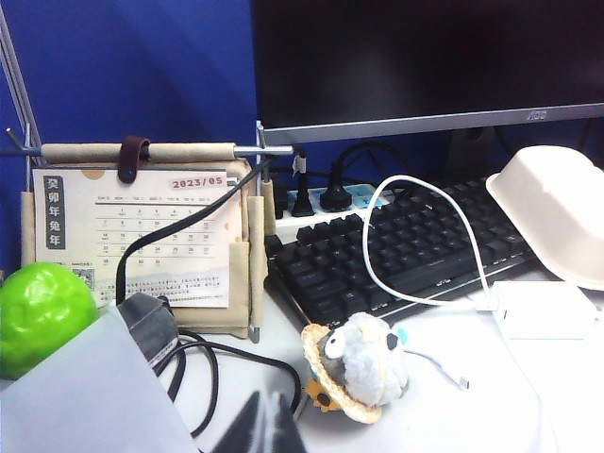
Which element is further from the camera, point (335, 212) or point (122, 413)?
point (335, 212)

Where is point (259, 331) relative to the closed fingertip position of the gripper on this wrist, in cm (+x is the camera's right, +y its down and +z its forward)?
(-3.3, 4.9, 26.1)

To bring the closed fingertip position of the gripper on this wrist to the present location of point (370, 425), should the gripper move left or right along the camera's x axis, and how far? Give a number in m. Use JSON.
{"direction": "right", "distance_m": 0.049}

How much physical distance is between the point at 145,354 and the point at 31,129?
0.316m

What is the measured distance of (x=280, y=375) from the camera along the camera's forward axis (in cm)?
32.5

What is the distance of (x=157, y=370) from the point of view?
31.8 cm

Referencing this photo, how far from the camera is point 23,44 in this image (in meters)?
0.442

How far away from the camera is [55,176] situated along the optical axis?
1.149 ft

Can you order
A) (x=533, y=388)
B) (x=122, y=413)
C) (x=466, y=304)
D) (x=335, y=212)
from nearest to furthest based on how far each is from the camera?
(x=122, y=413), (x=533, y=388), (x=466, y=304), (x=335, y=212)

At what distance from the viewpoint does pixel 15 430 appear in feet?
0.725

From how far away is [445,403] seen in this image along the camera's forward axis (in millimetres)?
301

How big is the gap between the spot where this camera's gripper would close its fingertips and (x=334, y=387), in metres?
0.176

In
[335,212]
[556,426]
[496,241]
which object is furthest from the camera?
[335,212]

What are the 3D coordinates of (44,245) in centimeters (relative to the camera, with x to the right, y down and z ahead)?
(-21.9, 1.5, 35.5)

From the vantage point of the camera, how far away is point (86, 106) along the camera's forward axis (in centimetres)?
48.7

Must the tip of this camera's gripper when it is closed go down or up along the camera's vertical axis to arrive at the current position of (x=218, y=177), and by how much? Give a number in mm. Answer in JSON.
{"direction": "up", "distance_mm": 78}

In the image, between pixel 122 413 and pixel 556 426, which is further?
pixel 556 426

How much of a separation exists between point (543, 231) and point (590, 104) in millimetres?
191

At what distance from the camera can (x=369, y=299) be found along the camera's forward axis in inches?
14.06

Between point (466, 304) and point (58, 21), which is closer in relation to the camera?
point (466, 304)

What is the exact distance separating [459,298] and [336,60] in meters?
0.248

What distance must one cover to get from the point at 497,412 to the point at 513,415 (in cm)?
1.0

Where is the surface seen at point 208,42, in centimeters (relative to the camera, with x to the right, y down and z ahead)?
(-11.6, -21.1, 49.1)

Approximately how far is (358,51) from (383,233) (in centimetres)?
17.6

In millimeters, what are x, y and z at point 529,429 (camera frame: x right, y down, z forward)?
(144, 132, 282)

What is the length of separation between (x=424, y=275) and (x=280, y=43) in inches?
9.41

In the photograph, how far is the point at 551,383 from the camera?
1.037ft
